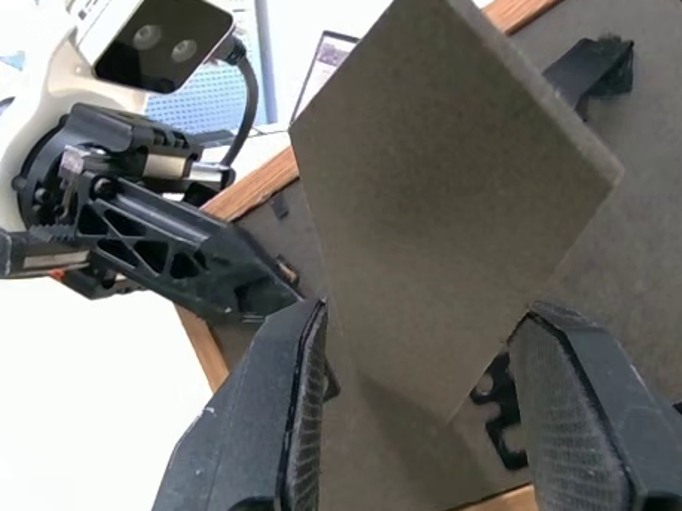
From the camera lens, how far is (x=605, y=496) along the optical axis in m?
0.061

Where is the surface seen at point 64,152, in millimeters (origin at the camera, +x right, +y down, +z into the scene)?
(-84, -31, 180)

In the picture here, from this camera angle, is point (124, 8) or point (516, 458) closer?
point (516, 458)

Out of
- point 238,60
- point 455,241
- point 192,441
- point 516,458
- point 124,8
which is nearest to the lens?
point 192,441

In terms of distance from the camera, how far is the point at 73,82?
19.3 cm

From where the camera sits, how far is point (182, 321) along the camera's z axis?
0.175m

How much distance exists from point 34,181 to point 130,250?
0.043m

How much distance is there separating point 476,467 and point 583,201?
3.53 inches

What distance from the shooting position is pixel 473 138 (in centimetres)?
7.6

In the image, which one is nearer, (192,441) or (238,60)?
(192,441)

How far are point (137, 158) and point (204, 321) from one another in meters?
0.060

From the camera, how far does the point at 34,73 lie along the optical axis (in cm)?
18.6

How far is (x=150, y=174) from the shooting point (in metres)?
0.197

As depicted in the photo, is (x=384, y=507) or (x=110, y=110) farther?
(x=110, y=110)

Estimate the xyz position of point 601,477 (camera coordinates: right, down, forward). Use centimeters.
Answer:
(2.8, 2.4, 6.2)

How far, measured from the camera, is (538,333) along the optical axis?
79 millimetres

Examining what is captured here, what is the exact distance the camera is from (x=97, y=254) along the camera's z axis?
17.8 cm

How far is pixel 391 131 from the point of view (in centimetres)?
8.1

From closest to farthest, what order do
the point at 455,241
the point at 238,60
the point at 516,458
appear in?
the point at 455,241 → the point at 516,458 → the point at 238,60

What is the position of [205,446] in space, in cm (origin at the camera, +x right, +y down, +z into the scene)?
(-1.5, 2.1, 6.4)

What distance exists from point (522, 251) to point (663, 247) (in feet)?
0.204
